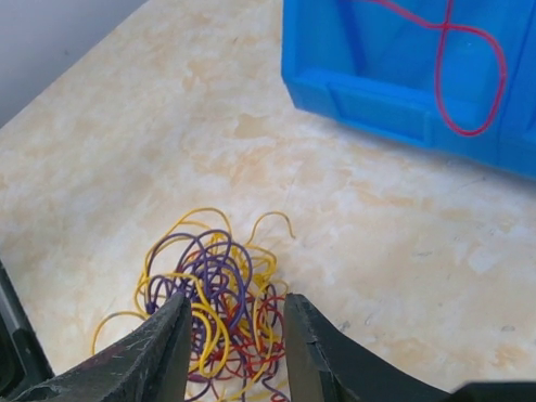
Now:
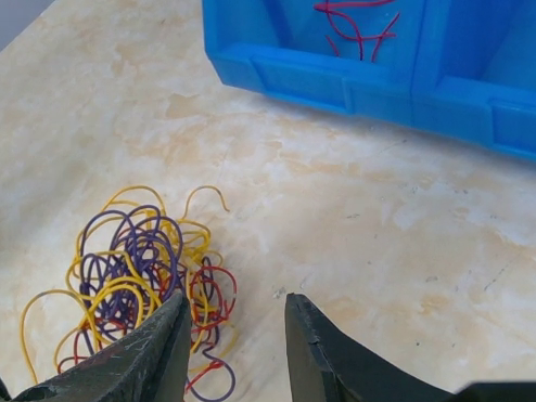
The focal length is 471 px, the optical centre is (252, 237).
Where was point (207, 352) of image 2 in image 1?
[266, 382]
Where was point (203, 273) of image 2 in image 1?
[268, 301]
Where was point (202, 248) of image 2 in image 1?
[267, 275]
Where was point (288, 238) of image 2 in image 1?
[354, 271]
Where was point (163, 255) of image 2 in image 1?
[231, 281]
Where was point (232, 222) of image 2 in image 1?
[297, 249]
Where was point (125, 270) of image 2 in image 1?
[194, 295]
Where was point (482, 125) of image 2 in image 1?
out of view
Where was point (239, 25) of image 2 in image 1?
[317, 51]
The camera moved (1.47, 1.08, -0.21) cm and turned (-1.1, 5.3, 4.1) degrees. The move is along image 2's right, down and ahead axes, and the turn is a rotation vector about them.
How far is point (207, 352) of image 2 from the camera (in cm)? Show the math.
Match in image 1: (266, 382)
Lens distortion: small
Corrected for the turn = (266, 382) rotated by (1.1, -5.3, -4.1) degrees = (232, 372)
Shift in x = 232 − 207 = 25 px
Pixels from centre = 232 − 252 = -20 px
Depth = (focal length × move right − pixels from centre × move ahead) / shift = (471 × 1.47 − (-20) × (-0.21)) / 25 = (692.37 − 4.2) / 25 = 688.17 / 25 = 27.5 cm
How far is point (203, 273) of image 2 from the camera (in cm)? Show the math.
Match in image 1: (268, 301)
Lens distortion: small
Corrected for the turn = (268, 301) rotated by (1.1, -5.3, -4.1) degrees = (229, 292)
Shift in x = 229 − 203 = 26 px
Pixels from centre = 229 − 252 = -23 px
Depth = (focal length × move right − pixels from centre × move ahead) / shift = (471 × 1.47 − (-23) × (-0.21)) / 26 = (692.37 − 4.83) / 26 = 687.54 / 26 = 26.4 cm
